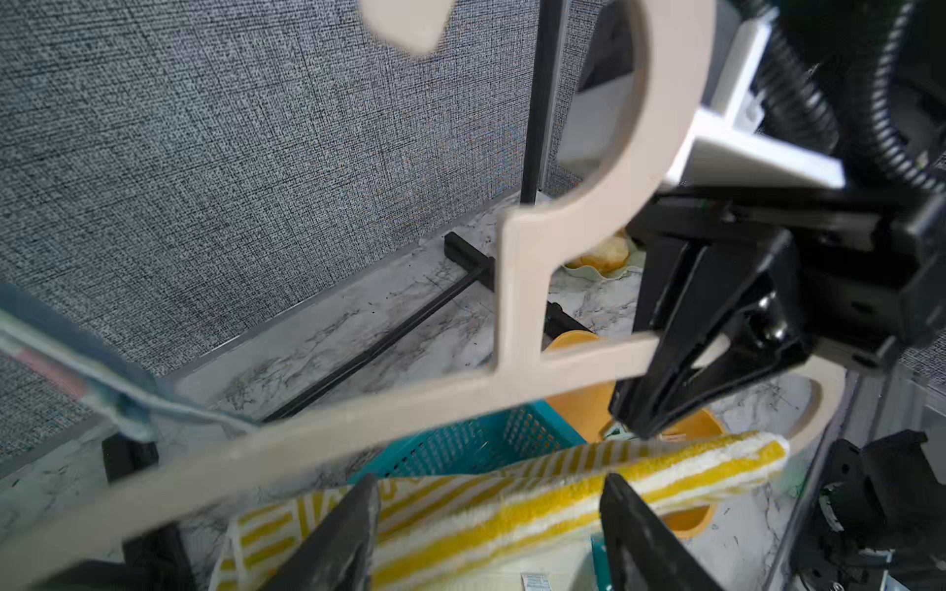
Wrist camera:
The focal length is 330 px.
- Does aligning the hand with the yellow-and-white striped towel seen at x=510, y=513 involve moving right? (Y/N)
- Y
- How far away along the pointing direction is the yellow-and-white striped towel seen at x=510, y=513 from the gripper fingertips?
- 3.0 centimeters
